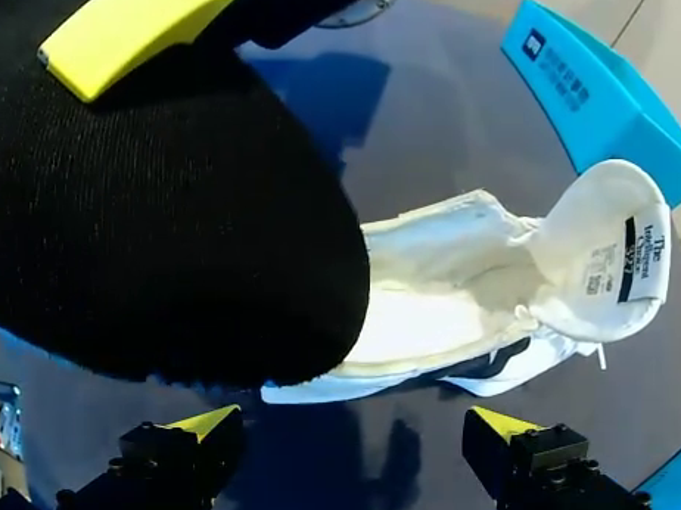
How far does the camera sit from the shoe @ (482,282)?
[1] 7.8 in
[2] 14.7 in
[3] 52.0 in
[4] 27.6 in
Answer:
1
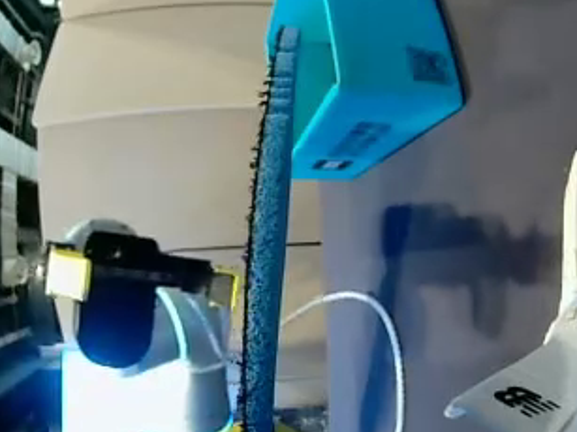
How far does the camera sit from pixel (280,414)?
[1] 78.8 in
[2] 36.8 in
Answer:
1
